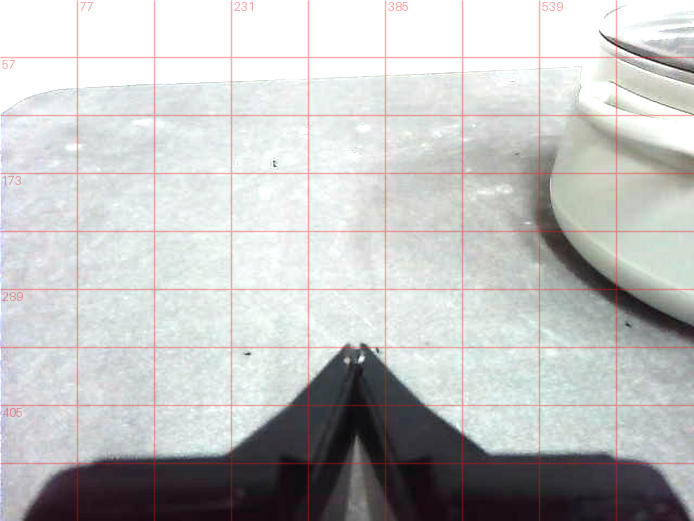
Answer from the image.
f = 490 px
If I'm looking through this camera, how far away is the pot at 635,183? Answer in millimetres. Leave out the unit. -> 252
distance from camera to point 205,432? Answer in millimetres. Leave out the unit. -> 235
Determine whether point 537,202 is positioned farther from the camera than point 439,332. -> Yes
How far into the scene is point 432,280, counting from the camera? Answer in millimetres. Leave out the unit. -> 324
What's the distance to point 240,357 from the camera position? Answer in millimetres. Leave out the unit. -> 272
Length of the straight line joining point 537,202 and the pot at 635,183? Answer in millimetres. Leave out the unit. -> 152
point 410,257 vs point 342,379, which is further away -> point 410,257
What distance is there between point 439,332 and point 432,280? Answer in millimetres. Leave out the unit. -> 48
